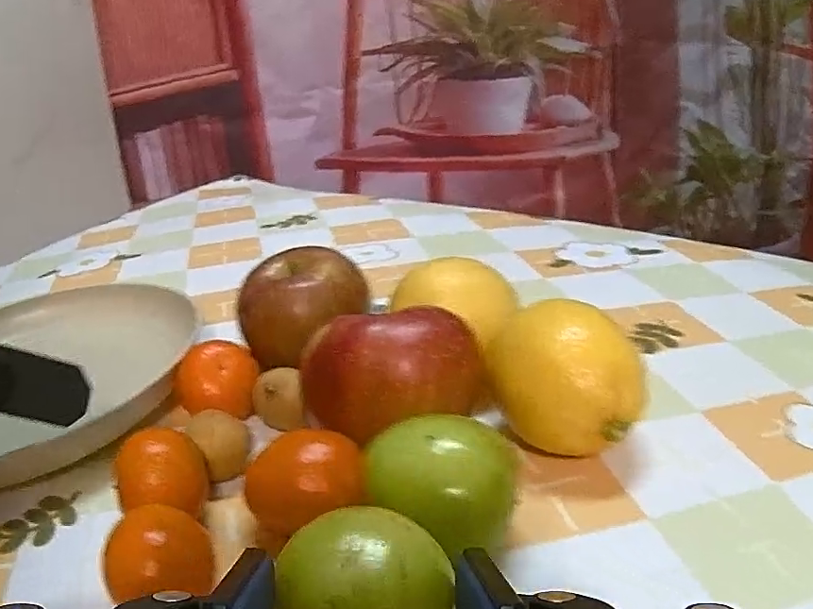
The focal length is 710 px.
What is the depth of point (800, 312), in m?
0.345
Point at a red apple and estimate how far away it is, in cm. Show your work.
Location: (374, 373)
Edges: (304, 394), (476, 343)
Size in pixels = √((476 − 304)² + (394 − 343)²) = 179 px
Physical size ≈ 6.1 cm
Distance from the camera = focal length × physical size / size in pixels = 710 × 6.1 / 179 = 24.2 cm
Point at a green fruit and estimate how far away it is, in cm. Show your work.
Location: (442, 471)
Edges: (367, 481), (515, 489)
Size in pixels = √((515 − 367)² + (489 − 481)²) = 148 px
Physical size ≈ 4.3 cm
Distance from the camera = focal length × physical size / size in pixels = 710 × 4.3 / 148 = 20.6 cm
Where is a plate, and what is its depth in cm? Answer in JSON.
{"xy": [127, 334], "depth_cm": 37.9}
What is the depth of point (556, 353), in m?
0.236
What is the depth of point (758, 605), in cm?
17.9
